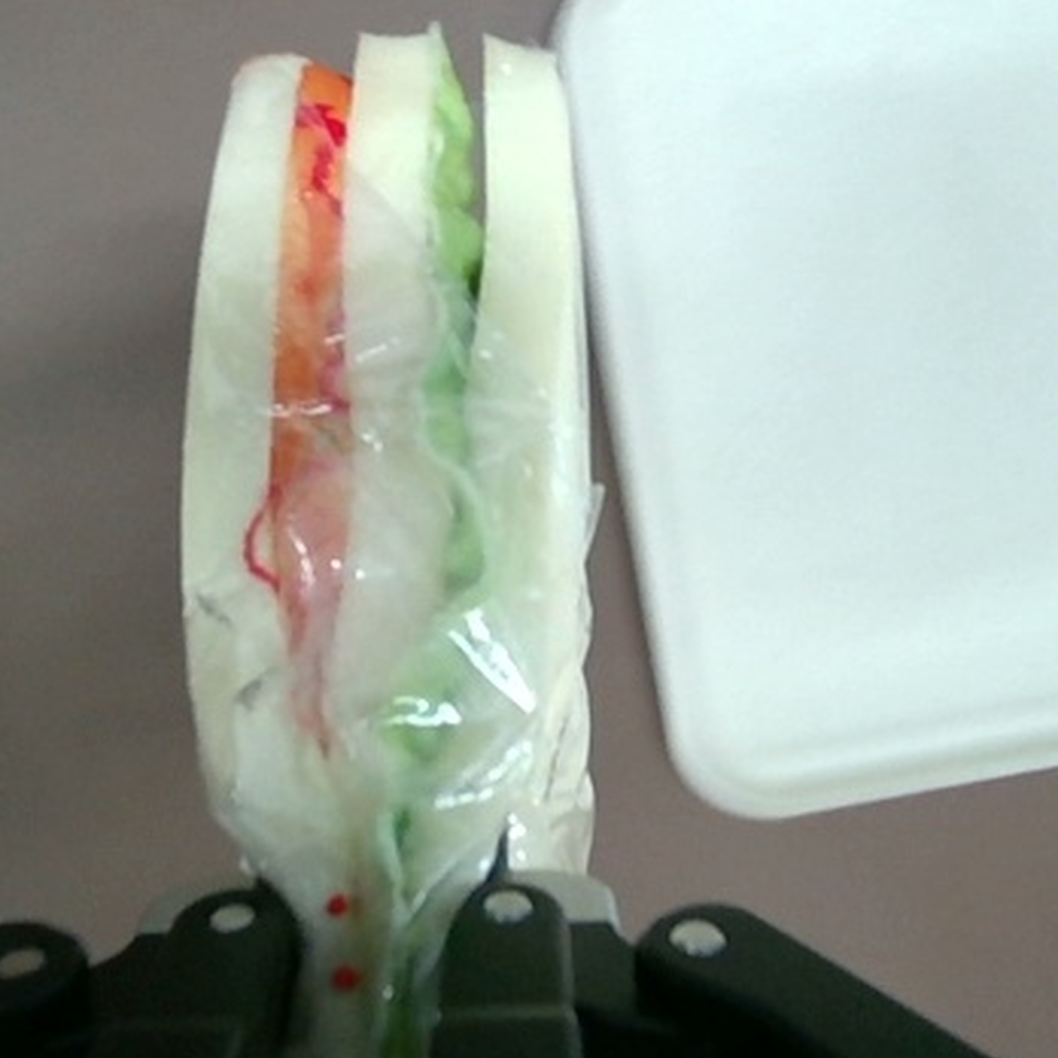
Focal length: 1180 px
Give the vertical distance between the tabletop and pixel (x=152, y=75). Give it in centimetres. 0.0
